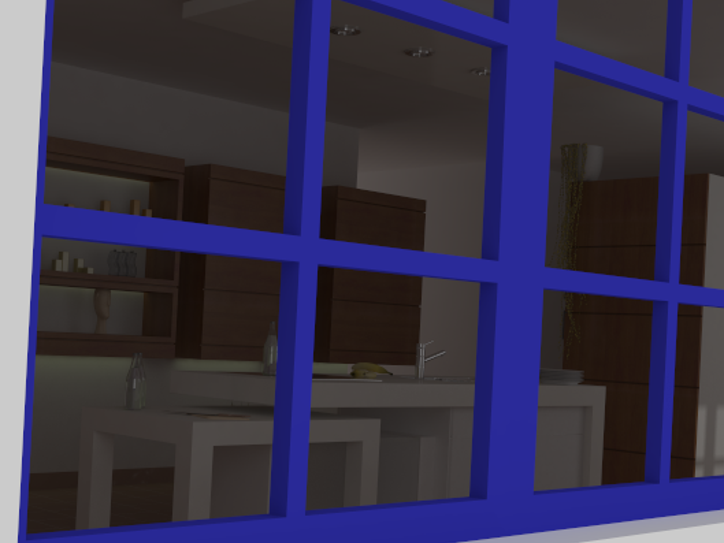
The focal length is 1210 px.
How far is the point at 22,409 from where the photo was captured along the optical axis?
1.09 metres

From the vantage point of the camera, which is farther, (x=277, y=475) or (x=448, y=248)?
(x=448, y=248)

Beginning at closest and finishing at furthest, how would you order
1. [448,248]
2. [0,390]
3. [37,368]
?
[0,390] → [37,368] → [448,248]

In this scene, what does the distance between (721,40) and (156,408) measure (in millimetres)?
3225

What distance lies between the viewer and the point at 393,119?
8.46 meters

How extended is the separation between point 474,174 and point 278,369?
8.95m

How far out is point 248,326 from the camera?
7.62m

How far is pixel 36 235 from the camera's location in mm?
1194

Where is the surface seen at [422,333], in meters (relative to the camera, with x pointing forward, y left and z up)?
(10.57, -0.52, -0.54)

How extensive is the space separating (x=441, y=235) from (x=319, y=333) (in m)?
2.58

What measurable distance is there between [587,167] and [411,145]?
2342 millimetres

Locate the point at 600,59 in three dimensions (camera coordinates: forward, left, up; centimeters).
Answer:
(192, -37, 33)

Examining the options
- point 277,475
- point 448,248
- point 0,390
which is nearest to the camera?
point 0,390

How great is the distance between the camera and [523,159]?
1.77 meters

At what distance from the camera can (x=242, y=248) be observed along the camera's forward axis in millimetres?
1389

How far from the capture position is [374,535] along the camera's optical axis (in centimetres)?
155

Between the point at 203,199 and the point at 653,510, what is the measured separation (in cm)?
566

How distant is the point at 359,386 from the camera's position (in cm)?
496

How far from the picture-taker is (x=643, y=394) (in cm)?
708

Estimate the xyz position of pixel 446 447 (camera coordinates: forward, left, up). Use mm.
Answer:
(5460, -380, -795)

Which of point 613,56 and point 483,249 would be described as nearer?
point 483,249

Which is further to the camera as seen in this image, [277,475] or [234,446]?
[234,446]

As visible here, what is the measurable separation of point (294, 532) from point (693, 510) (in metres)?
0.95
